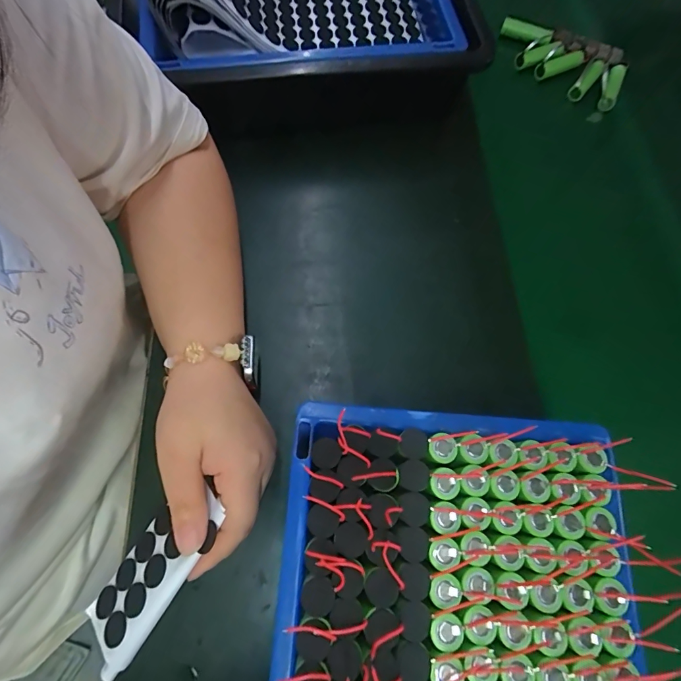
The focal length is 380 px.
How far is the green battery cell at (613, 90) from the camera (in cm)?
46.6
